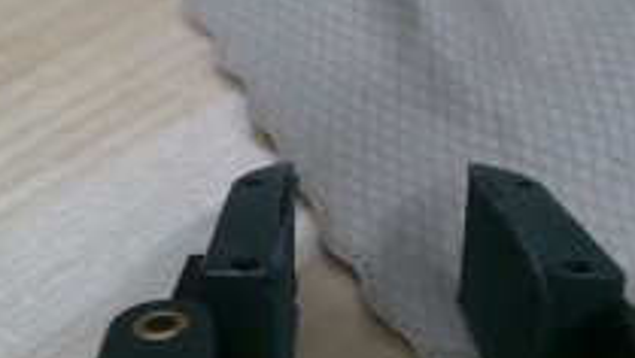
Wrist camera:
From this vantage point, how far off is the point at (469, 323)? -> 9.8 cm
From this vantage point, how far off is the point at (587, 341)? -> 7.0 cm
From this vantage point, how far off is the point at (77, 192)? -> 11.9 cm
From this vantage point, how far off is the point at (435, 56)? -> 13.1 cm
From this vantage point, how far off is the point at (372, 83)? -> 12.8 cm
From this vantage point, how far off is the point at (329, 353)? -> 10.8 cm
